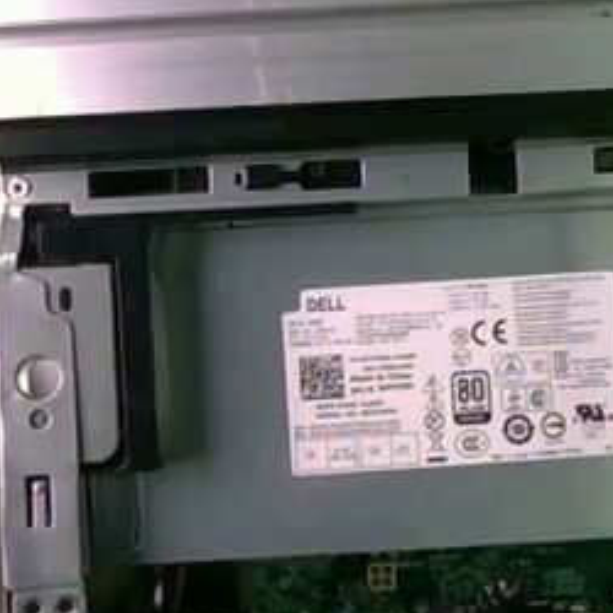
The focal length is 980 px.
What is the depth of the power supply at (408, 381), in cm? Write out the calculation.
Physical span ≈ 7.8 cm
Opposite edges: (399, 210), (418, 547)
Apparent span = √((418 − 399)² + (547 − 210)²) = 338 px
Distance from the camera = focal length × physical span / apparent span = 980 × 7.8 / 338 = 22.6 cm
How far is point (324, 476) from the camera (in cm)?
22.3
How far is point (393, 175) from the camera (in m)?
0.216
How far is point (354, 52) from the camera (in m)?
0.384
